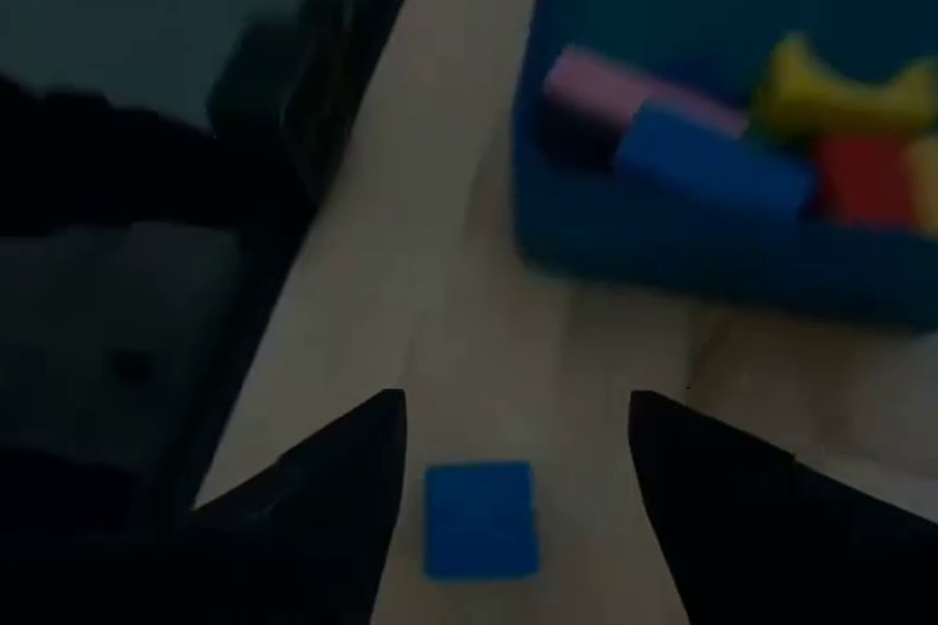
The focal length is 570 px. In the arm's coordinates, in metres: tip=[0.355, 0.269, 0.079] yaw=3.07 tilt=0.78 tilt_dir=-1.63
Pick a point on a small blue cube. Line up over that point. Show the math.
Small blue cube: at (482, 518)
Going straight down, the gripper lands at: (508, 458)
Offset right in the picture ≈ -0.008 m
Offset up in the picture ≈ -0.016 m
Picture right, in the arm's axes = (cos(yaw), sin(yaw)) = (cos(3.07), sin(3.07)) = (-0.997, 0.072)
Picture up, in the arm's axes = (-sin(yaw), cos(yaw)) = (-0.072, -0.997)
Move = offset right * picture right + offset up * picture up = -0.008 * (-0.997, 0.072) + (-0.016) * (-0.072, -0.997) = (0.009, 0.015) m
New position = tip + move = (0.355, 0.269) + (0.009, 0.015) = (0.364, 0.284) m
Length of the move = sqrt(0.009^2 + 0.015^2) = 0.017 m
Lined up already (within 0.02 m)? 0.017 < 0.02, so yes
